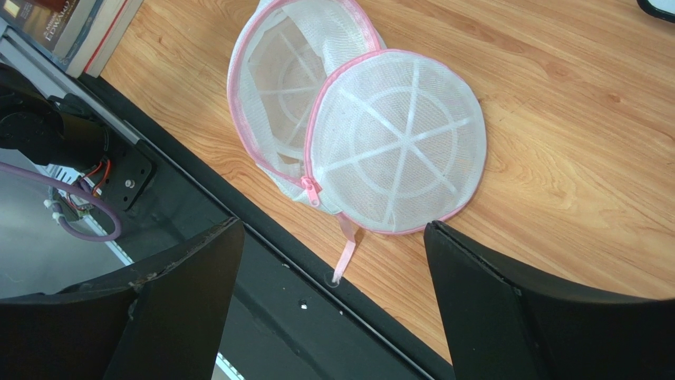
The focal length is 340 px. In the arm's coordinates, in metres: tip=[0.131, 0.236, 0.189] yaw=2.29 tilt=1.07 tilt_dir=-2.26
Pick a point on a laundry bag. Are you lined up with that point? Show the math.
Laundry bag: at (396, 142)
Where the gripper would land if lowered straight down: (384, 236)
Gap right in the picture: about 0.016 m
Gap up in the picture: about 0.073 m
Picture right, in the arm's axes = (cos(yaw), sin(yaw)) = (cos(2.29), sin(2.29)) = (-0.659, 0.752)
Picture up, in the arm's axes = (-sin(yaw), cos(yaw)) = (-0.752, -0.659)
Move = gap right * picture right + gap up * picture up = 0.016 * (-0.659, 0.752) + 0.073 * (-0.752, -0.659) = (-0.065, -0.036) m
Goal = tip + move = (0.131, 0.236) + (-0.065, -0.036) = (0.066, 0.200) m
Distance to move = sqrt((-0.065)^2 + (-0.036)^2) = 0.074 m
Lined up (within 0.02 m)? 0.074 >= 0.02, so no
